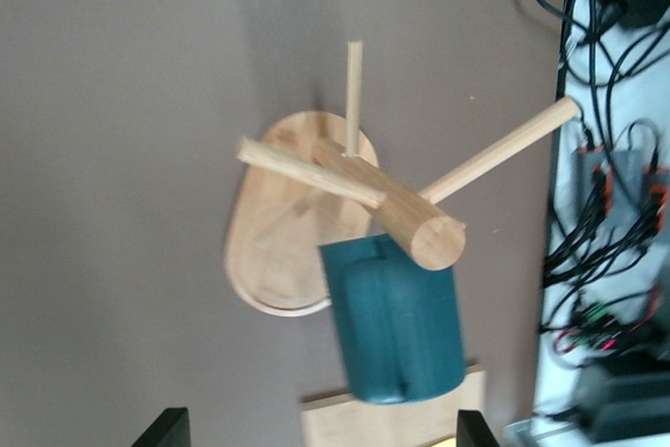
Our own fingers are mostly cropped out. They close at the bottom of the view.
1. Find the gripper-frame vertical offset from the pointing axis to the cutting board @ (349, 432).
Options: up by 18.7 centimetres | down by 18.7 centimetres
down by 18.7 centimetres
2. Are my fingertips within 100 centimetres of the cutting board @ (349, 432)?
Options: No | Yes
Yes
